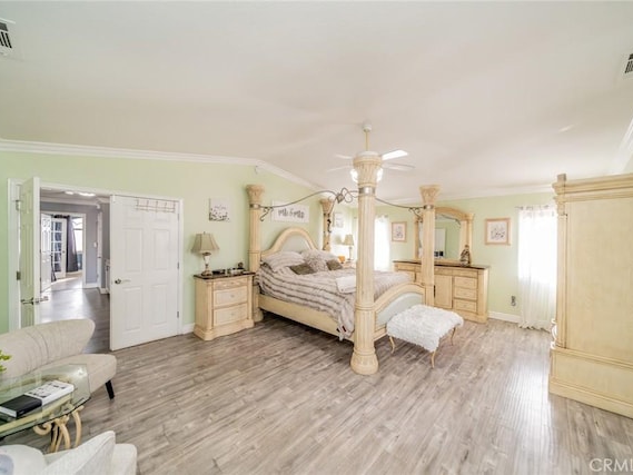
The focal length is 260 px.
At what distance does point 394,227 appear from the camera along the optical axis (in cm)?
652

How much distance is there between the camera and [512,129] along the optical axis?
276cm

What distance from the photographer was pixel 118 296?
12.0 ft

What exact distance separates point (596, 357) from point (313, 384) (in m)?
2.70

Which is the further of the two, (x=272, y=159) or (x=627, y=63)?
(x=272, y=159)

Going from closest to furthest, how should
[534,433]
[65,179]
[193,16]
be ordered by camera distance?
[193,16] < [534,433] < [65,179]

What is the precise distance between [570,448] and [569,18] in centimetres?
289

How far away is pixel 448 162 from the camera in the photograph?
3882 mm

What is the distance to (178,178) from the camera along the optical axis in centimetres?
413

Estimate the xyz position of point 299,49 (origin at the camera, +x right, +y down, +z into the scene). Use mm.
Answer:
(-110, -1308, 1803)

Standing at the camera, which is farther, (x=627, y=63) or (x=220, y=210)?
(x=220, y=210)

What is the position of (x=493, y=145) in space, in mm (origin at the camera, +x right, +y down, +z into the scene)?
(2261, -1176, 3192)

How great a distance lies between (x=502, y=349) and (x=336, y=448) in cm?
293

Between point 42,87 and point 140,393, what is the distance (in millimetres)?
2803

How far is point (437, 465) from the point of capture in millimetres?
1728

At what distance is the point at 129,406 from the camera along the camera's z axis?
242cm

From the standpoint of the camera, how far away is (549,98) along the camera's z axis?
2.18 metres

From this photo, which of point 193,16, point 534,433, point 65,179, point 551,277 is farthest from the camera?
point 551,277

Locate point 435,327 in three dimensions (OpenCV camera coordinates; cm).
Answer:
(144, 108, 304)

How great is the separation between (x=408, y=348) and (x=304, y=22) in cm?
374

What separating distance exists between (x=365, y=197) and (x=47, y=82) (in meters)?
2.89

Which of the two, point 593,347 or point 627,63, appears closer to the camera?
point 627,63

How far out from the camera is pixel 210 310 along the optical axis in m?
3.95
